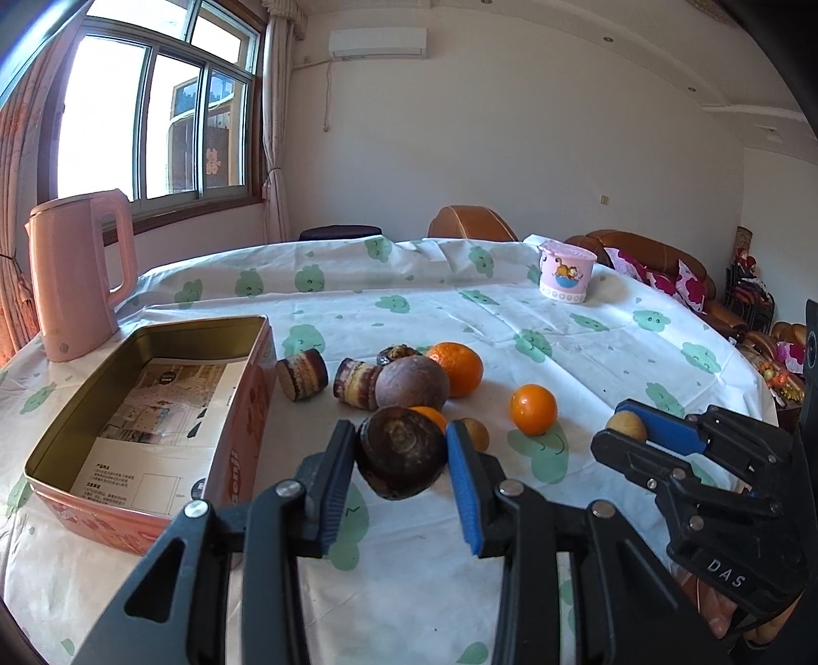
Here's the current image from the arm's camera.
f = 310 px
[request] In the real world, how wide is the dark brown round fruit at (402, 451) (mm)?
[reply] About 34 millimetres.
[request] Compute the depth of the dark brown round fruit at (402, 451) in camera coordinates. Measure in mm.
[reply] About 109 millimetres.
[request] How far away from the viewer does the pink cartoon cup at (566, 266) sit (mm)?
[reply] About 426 millimetres.
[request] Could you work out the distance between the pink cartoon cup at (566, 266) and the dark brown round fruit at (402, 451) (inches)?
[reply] About 17.4 inches.
